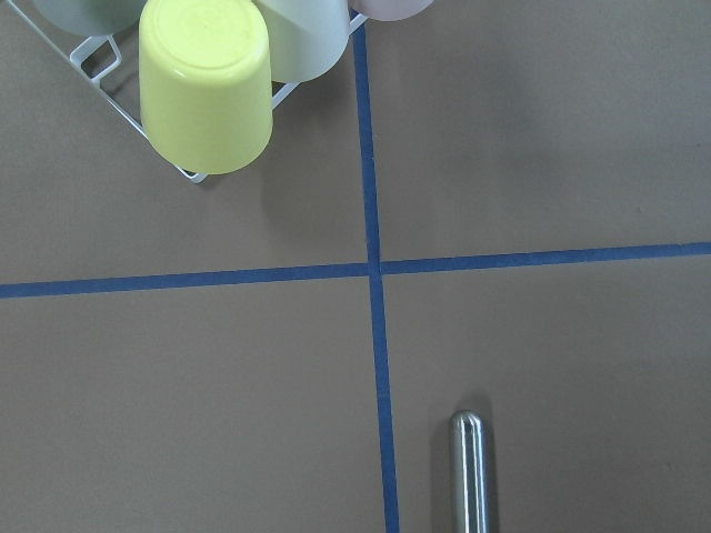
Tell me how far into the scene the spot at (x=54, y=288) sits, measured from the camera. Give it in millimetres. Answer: about 375mm
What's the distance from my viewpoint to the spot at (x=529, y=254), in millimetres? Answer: about 387mm
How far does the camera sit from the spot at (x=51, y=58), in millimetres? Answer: about 388mm
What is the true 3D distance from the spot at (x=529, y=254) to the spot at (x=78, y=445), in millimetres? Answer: about 356mm
